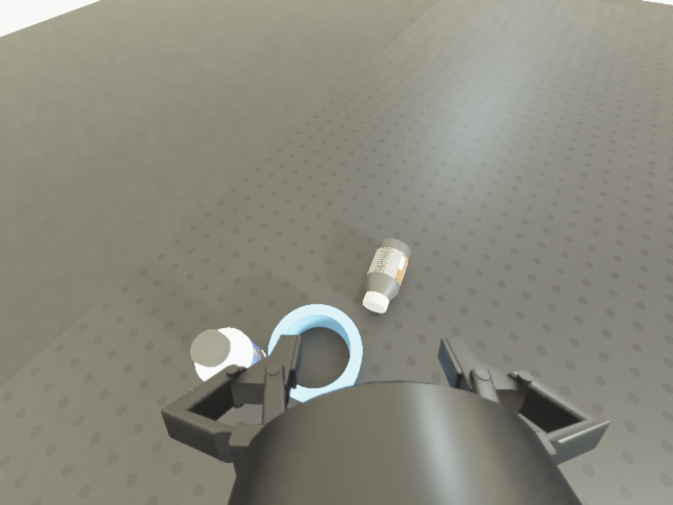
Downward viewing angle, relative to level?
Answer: Roughly 58 degrees
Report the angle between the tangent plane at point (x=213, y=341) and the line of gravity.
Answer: Roughly 90 degrees
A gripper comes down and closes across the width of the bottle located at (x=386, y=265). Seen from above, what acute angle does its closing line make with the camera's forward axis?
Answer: Roughly 67 degrees
